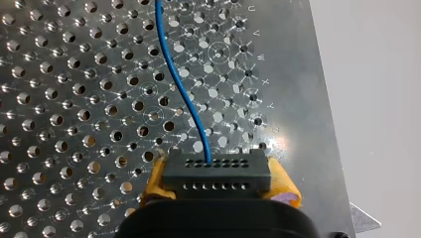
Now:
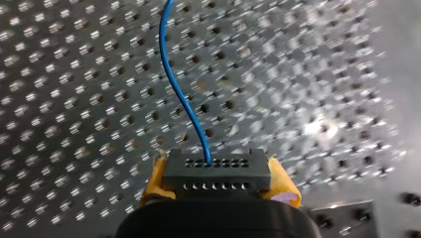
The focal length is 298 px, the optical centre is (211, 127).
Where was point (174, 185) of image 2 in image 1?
on the gripper
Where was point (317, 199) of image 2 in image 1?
out of view
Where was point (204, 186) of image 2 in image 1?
moved
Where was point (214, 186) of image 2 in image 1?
moved
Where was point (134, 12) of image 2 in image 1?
[17, 70]
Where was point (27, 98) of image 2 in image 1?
out of view
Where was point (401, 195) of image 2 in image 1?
out of view
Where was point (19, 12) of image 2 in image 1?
out of view
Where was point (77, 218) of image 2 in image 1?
out of view
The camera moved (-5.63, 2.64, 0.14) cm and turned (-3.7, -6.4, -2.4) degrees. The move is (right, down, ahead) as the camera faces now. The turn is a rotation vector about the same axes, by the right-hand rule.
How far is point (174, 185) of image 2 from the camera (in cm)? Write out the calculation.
In image 1: it moves with the camera, so can't triangulate
Estimated depth ≈ 11.4 cm
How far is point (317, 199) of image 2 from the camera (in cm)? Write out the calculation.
In image 1: out of view, so can't triangulate
Estimated depth ≈ 23.5 cm
